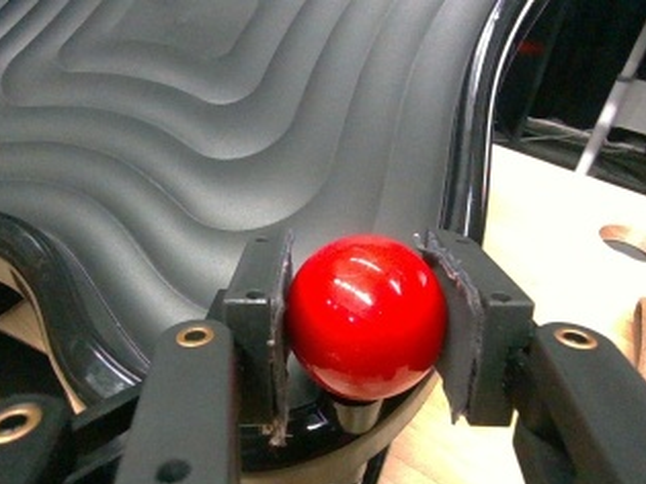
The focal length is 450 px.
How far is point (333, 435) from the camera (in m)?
0.09
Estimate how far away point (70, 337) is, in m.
0.13
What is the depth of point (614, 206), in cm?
38.5
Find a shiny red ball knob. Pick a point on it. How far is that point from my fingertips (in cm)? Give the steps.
Where the fingertips would meet: pixel (348, 271), depth ≈ 11.2 cm
Shiny red ball knob: pixel (366, 316), depth ≈ 8.0 cm
Ahead = object depth - fingertip depth = 8.0 - 11.2 = -3.2 cm
Right of the fingertips ≈ 0.1 cm
Down from the fingertips ≈ 0.6 cm
Total distance = sqrt(ahead^2 + right^2 + down^2) = sqrt((-3.2)^2 + 0.1^2 + 0.6^2) = 3.3 cm
